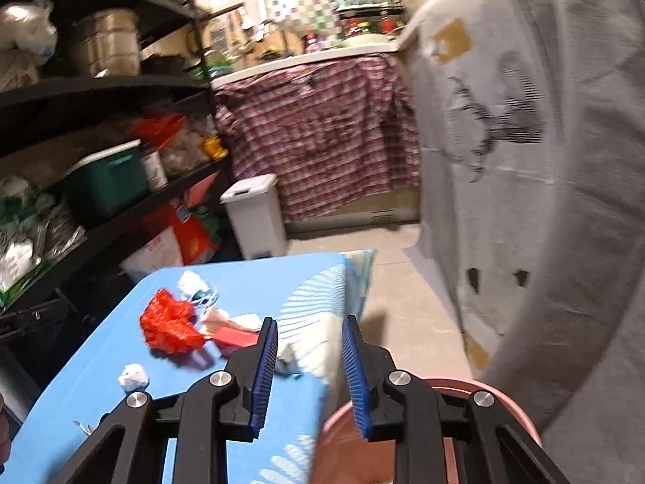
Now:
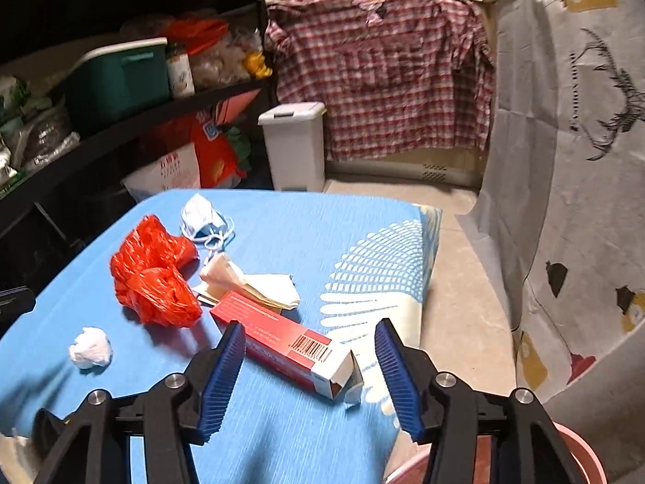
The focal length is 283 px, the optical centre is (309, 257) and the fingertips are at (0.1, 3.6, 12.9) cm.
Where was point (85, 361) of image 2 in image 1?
[132, 383]
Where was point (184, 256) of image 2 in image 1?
[188, 313]
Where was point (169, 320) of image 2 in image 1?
[190, 344]
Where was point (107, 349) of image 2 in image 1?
[146, 374]
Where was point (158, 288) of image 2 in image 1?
[179, 328]
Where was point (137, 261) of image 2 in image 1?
[159, 317]
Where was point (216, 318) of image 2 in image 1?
[216, 341]
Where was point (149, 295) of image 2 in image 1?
[175, 332]
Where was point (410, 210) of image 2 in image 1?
[336, 258]
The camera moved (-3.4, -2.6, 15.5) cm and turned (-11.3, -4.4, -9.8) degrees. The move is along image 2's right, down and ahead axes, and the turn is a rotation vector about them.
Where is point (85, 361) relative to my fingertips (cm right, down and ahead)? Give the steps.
Same point in image 1: (132, 383)
Lens distortion: too large to triangulate
Depth ≈ 17.6 cm
Right of the camera ≈ -19.5 cm
Down from the camera ≈ 9.0 cm
Offset = (right, down, depth) − fingertips = (-19.5, 9.0, 17.6) − (0.1, 3.6, 12.9) = (-19.6, 5.4, 4.7) cm
Between the fingers? no
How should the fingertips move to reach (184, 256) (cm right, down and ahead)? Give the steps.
Same point in image 1: (188, 313)
Lens distortion: too large to triangulate
Depth ≈ 26.0 cm
Right of the camera ≈ -12.3 cm
Down from the camera ≈ -0.1 cm
Offset = (right, down, depth) − fingertips = (-12.3, -0.1, 26.0) − (0.1, 3.6, 12.9) = (-12.4, -3.7, 13.1) cm
Between the fingers? no
